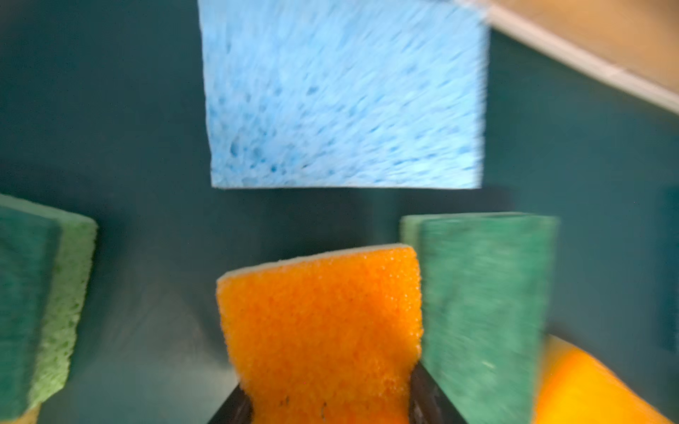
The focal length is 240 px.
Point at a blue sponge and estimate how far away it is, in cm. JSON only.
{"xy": [345, 87], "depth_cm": 9.9}
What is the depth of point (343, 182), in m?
0.103
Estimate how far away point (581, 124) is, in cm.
14.3
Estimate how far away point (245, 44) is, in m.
0.091
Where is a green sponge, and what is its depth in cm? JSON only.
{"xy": [484, 255], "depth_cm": 11.3}
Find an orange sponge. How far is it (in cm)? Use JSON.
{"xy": [321, 317], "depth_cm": 7.3}
